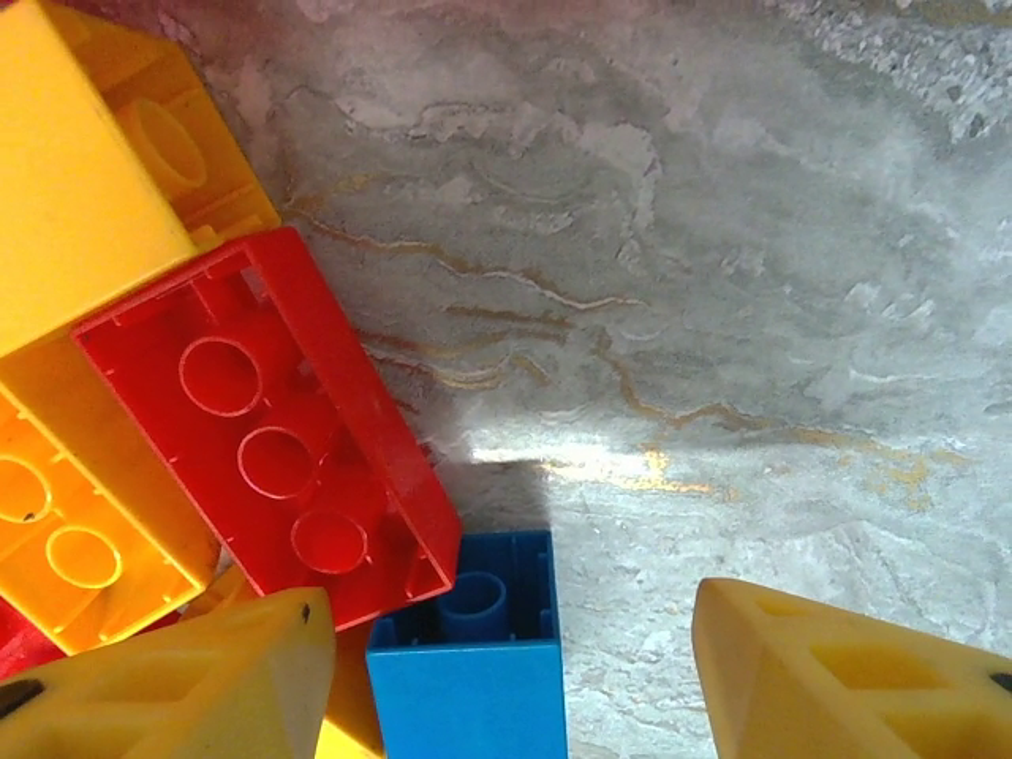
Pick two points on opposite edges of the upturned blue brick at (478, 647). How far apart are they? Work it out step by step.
True size ≈ 3.1 cm
Opposite edges: (366, 654), (561, 643)
Size in pixels = √((561 - 366)² + (654 - 643)²) = 195 px
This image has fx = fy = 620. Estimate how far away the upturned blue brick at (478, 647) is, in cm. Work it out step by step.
Distance = focal length × true size / size in pixels = 620 × 3.1 / 195 = 9.9 cm
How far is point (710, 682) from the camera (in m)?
0.088
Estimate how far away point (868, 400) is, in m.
0.116
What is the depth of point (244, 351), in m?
0.088
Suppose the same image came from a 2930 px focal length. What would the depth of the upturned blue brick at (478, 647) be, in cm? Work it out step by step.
Distance = focal length × true size / size in pixels = 2930 × 3.1 / 195 = 46.6 cm
